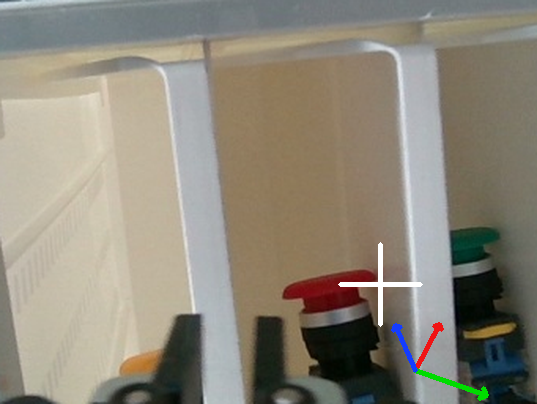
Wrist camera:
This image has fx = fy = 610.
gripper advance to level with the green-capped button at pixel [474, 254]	11.1cm.
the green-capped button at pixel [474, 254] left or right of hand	Right.
